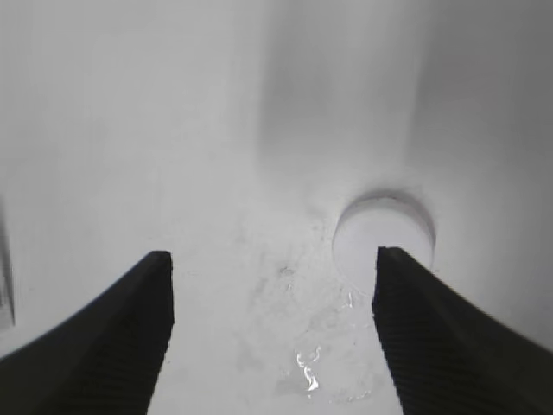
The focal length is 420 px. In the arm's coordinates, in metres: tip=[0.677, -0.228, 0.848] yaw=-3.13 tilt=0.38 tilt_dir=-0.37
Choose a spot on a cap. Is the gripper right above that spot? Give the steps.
Cap: pixel (384, 233)
Where the gripper would land: (325, 208)
Offset right in the picture ~ 0.025 m
Offset up in the picture ~ -0.008 m
Picture right, in the arm's axes = (cos(yaw), sin(yaw)) = (cos(-3.13), sin(-3.13)) = (-1.000, -0.012)
Picture up, in the arm's axes = (-sin(yaw), cos(yaw)) = (0.012, -1.000)
Move = offset right * picture right + offset up * picture up = 0.025 * (-1.000, -0.012) + (-0.008) * (0.012, -1.000) = (-0.025, 0.008) m
Goal = tip + move = (0.677, -0.228) + (-0.025, 0.008) = (0.652, -0.220) m
Length of the move = sqrt((-0.025)**2 + 0.008**2) = 0.026 m
Lined up (within 0.02 m)? 0.026 >= 0.02, so no
